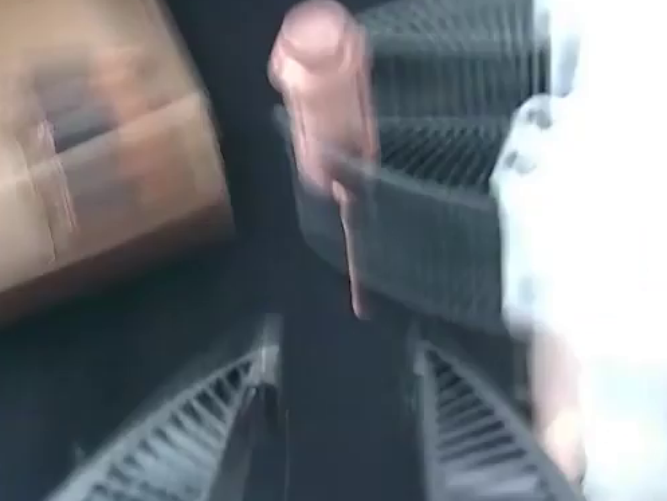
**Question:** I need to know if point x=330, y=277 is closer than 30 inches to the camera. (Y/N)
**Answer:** Y.

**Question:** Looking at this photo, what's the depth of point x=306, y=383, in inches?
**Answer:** Roughly 12.4 inches.

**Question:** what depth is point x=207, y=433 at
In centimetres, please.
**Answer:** Roughly 10.0 centimetres.

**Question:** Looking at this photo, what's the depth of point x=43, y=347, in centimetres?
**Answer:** Roughly 31.5 centimetres.

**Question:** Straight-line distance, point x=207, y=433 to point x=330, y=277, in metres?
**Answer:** Roughly 0.235 metres.

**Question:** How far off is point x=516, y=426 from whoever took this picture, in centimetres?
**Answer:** Roughly 10.5 centimetres.

